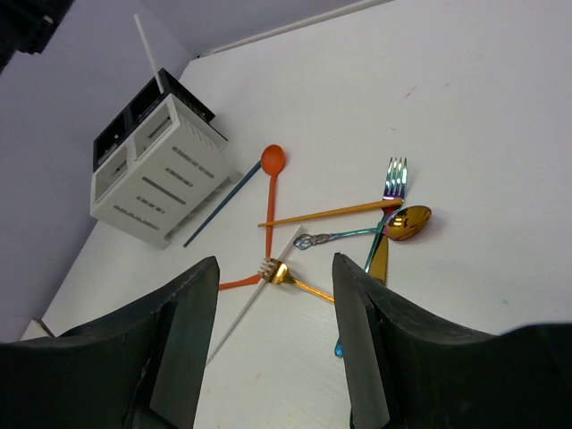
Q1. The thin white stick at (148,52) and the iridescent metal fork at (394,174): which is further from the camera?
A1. the thin white stick

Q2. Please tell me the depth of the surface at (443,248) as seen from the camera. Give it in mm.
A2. 321 millimeters

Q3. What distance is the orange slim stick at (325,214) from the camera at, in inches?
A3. 16.1 inches

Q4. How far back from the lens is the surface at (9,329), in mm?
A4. 723 millimeters

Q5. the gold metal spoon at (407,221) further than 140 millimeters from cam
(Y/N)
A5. Y

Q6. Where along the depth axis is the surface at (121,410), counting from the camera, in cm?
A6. 6.6 centimeters

